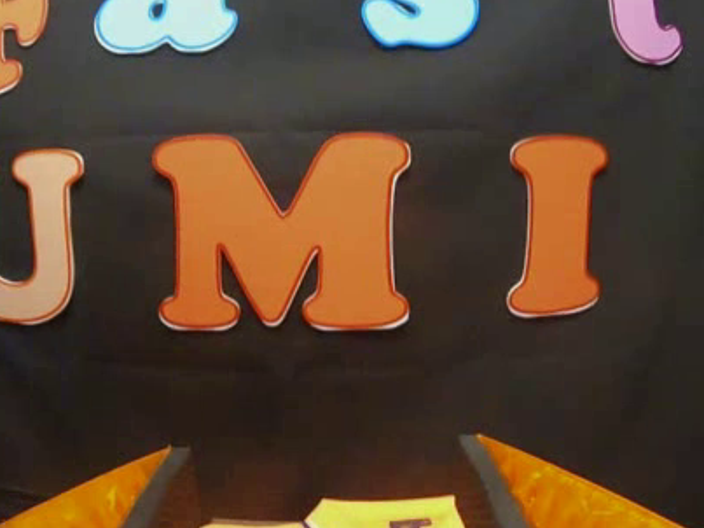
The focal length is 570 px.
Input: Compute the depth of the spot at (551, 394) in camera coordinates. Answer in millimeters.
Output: 912
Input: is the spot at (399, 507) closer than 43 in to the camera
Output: yes
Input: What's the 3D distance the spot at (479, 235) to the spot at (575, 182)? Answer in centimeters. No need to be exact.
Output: 19
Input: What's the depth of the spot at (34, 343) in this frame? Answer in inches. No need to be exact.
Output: 34
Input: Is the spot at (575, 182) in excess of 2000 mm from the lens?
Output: no
